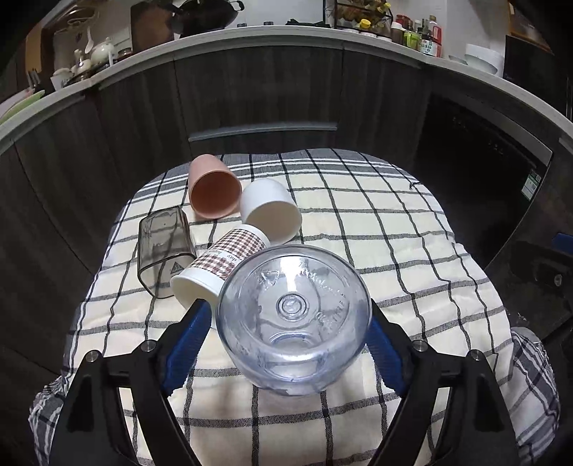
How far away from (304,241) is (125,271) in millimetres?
246

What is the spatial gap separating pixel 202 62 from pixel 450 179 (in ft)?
3.318

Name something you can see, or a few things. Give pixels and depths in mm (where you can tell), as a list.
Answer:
- houndstooth paper cup (218,265): 173 mm
- checked cloth (376,244): 273 mm
- pink cup (213,192): 308 mm
- smoky square cup (163,247): 207 mm
- clear plastic cup (294,319)
- white cup (270,210): 233 mm

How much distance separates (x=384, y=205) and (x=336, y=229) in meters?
0.108

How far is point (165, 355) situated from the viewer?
65 mm

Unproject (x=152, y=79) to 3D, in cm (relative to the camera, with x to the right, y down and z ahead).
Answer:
(-47.4, -59.0, 51.8)

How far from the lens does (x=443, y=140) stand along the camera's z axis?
637 millimetres

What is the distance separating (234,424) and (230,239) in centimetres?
17.0

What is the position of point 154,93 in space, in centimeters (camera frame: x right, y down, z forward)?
(-47.8, -54.9, 56.3)

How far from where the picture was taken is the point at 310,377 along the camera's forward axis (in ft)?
0.252

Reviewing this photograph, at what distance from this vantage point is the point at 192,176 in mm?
278

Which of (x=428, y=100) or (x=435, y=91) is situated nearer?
(x=435, y=91)

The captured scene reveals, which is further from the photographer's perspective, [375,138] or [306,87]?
[375,138]

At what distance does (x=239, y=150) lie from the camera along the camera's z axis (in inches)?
31.99

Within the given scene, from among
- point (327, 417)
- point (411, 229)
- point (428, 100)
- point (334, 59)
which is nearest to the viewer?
point (327, 417)

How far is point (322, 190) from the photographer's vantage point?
1.150 ft

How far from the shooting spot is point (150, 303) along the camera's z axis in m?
0.211

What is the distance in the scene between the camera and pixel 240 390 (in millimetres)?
157
